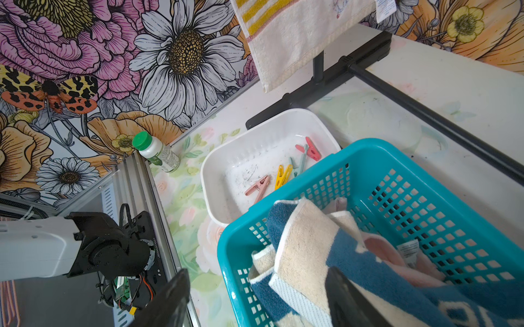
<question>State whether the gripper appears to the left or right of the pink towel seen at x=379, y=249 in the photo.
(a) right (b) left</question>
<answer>b</answer>
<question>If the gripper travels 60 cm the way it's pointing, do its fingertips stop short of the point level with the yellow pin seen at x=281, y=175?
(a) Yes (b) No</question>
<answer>b</answer>
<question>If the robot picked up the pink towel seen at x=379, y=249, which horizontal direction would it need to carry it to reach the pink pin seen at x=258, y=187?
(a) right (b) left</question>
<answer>b</answer>
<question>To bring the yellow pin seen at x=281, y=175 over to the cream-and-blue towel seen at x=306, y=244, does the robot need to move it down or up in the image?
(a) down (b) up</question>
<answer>a</answer>
